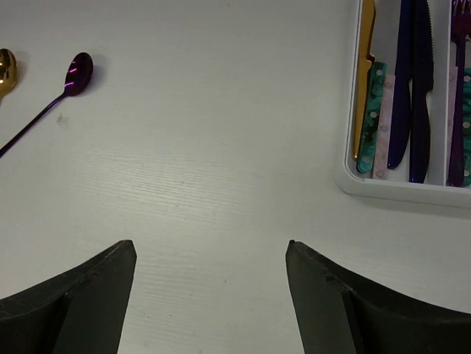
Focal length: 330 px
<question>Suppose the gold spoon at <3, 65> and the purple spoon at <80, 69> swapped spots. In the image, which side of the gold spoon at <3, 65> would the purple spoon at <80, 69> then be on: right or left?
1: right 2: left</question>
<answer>2</answer>
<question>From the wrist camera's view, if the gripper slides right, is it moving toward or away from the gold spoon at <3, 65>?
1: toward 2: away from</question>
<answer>2</answer>
